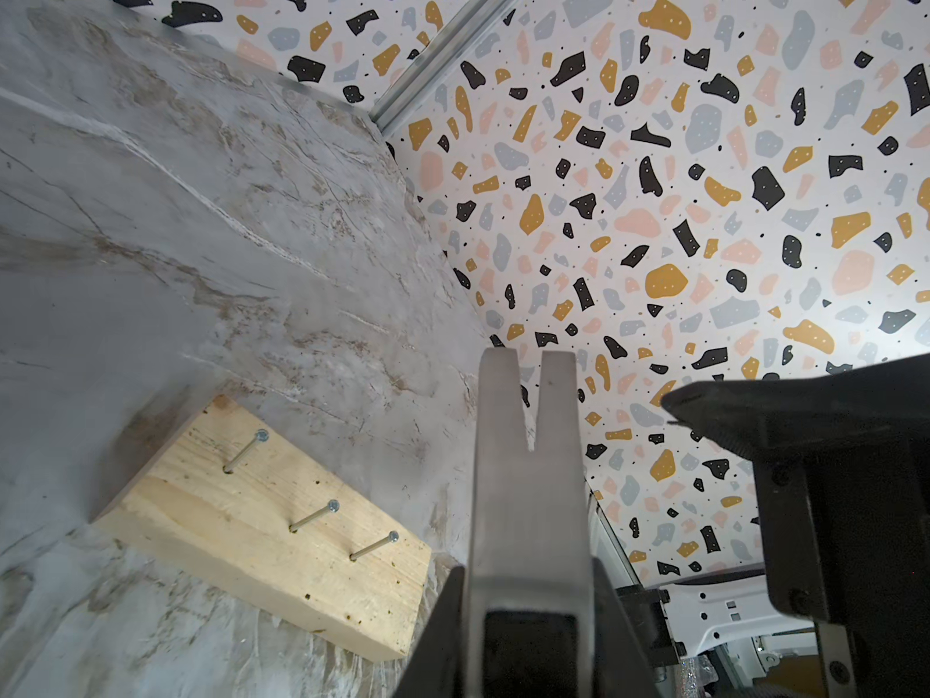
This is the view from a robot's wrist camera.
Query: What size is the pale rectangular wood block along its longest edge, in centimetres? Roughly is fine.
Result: 20 cm.
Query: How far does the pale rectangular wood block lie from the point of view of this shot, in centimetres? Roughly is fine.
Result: 22 cm.
